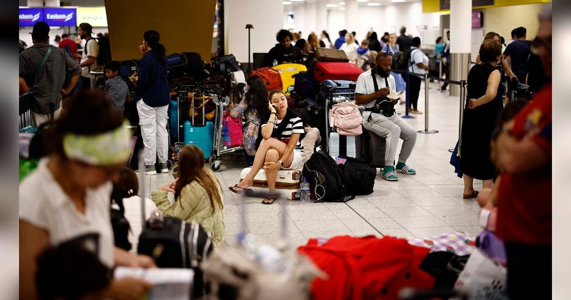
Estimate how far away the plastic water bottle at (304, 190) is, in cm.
674.6
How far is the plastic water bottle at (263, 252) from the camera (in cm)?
267.6
